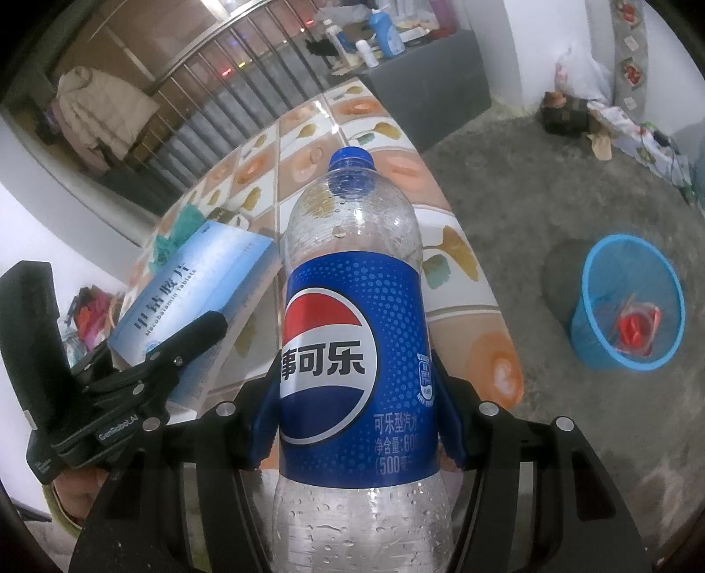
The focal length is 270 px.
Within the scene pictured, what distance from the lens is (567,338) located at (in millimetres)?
483

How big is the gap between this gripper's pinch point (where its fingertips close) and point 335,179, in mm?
94

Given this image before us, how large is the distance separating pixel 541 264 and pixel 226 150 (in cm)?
241.5

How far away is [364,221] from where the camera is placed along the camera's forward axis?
0.112 m

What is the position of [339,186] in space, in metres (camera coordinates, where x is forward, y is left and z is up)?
(0.125, 0.009, 0.050)

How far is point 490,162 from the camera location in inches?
30.75

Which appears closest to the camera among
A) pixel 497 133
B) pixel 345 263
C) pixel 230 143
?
pixel 345 263

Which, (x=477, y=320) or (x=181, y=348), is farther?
(x=477, y=320)

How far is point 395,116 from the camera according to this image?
30.04 inches

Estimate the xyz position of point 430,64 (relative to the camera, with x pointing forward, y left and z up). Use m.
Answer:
(0.665, -0.242, 0.768)

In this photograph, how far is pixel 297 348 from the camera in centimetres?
9.5

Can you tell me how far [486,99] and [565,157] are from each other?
45.1cm

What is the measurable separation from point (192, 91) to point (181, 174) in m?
0.811

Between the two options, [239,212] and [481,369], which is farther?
[239,212]

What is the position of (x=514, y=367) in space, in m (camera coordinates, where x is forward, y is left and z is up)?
(0.149, -0.099, -0.049)

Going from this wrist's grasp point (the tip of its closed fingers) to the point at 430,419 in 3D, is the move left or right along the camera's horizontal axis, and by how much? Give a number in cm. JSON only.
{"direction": "right", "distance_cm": 2.3}

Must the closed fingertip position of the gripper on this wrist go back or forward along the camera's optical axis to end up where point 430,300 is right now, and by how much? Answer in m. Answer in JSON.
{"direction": "forward", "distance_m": 0.029}

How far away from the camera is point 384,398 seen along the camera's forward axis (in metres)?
0.080

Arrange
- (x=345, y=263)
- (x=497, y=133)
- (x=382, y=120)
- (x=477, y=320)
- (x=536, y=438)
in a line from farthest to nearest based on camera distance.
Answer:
(x=497, y=133)
(x=382, y=120)
(x=477, y=320)
(x=345, y=263)
(x=536, y=438)

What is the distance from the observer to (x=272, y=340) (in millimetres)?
195

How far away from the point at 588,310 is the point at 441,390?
0.405m

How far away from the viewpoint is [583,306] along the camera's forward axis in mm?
351

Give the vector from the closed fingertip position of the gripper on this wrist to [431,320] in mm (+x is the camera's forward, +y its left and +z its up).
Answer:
(22, -40, 19)

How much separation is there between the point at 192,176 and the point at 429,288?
2661 mm

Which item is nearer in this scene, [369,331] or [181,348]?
[369,331]

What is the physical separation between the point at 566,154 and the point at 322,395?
1066mm

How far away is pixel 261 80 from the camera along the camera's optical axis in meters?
1.552
